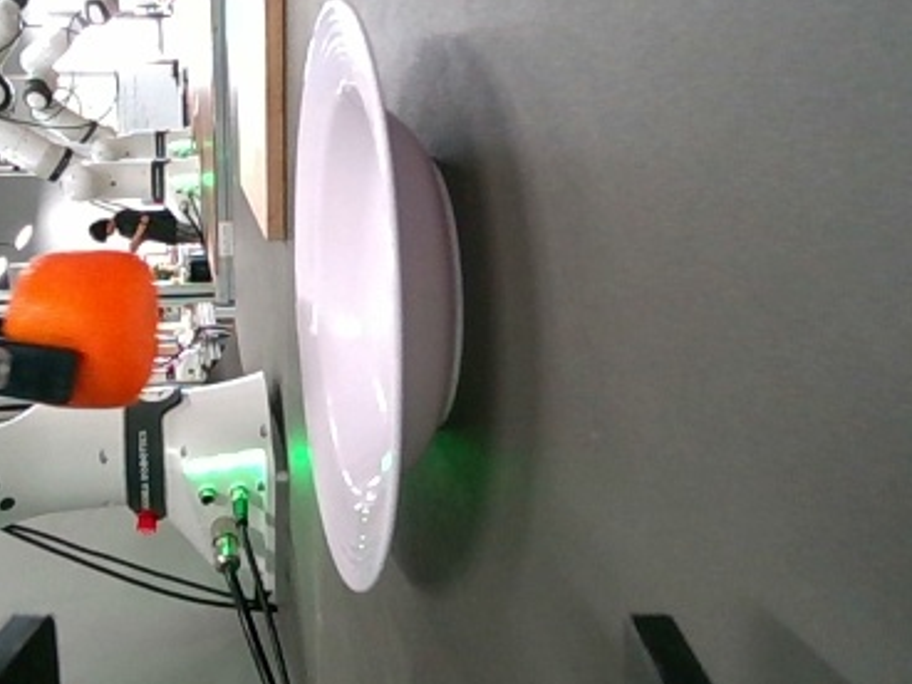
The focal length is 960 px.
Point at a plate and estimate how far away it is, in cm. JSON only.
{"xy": [358, 415], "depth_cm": 40.3}
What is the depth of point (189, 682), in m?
0.89
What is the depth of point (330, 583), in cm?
62.9
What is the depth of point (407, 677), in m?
0.42
